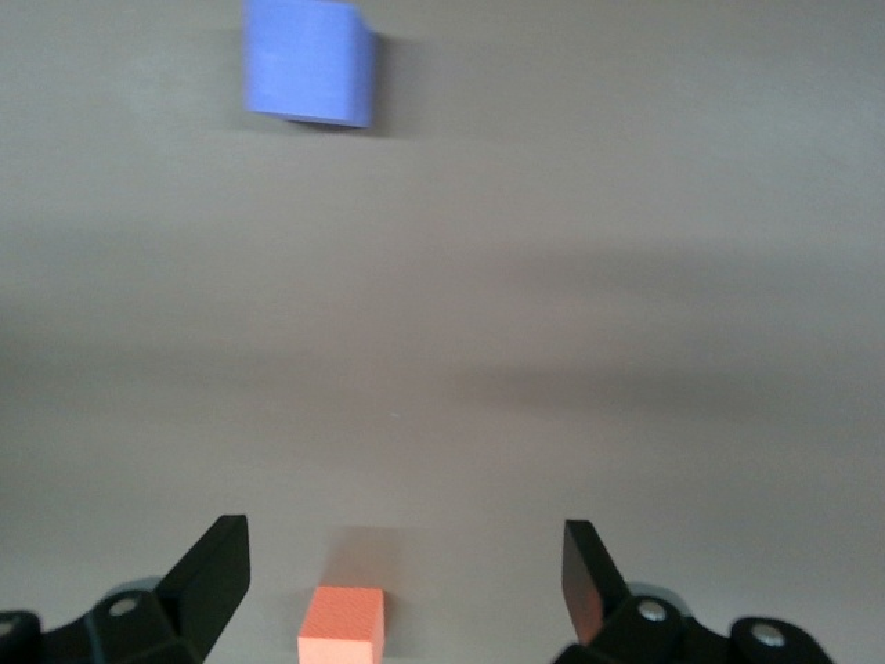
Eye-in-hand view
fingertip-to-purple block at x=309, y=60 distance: 26.6 cm
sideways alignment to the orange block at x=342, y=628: left: 7.3 cm
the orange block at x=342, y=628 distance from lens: 44.1 cm
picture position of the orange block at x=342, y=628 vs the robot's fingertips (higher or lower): lower
